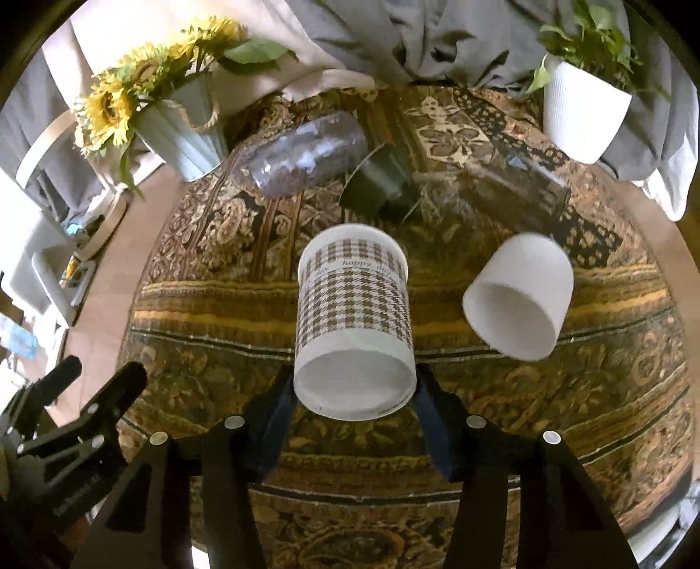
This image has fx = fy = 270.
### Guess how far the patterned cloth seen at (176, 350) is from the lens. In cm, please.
21.5 cm.

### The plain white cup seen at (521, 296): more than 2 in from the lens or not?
Yes.

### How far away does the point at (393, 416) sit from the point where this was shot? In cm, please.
16.5 cm.

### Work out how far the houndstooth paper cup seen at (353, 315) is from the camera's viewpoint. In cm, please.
9.9 cm.

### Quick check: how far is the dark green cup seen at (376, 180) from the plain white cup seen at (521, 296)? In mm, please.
140 mm.

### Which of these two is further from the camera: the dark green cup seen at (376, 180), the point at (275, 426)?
The dark green cup seen at (376, 180).

